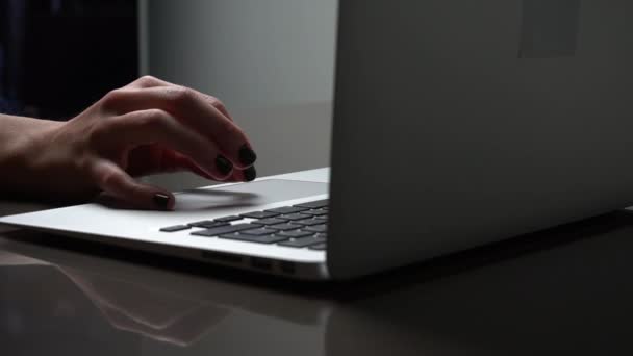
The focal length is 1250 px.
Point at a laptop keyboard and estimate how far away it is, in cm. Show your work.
Position in the image: (269, 226)
Edge pixels: (160, 230), (325, 224)
Span in pixels = √((325 − 160)² + (230 − 224)²) = 165 px
Real span ≈ 8.3 cm
Depth = focal length × real span / span in pixels = 1250 × 8.3 / 165 = 62.9 cm
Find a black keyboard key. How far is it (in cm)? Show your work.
Position in the image: (254, 238)
Edge pixels: (220, 236), (287, 238)
Span in pixels = √((287 − 220)² + (238 − 236)²) = 67 px
Real span ≈ 3.2 cm
Depth = focal length × real span / span in pixels = 1250 × 3.2 / 67 = 59.7 cm
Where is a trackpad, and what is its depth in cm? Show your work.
Position in the image: (247, 195)
Edge pixels: (176, 202), (327, 186)
Span in pixels = √((327 − 176)² + (202 − 186)²) = 152 px
Real span ≈ 9.6 cm
Depth = focal length × real span / span in pixels = 1250 × 9.6 / 152 = 78.9 cm
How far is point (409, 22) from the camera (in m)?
0.56
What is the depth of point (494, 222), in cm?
64.5
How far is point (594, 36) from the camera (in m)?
0.69
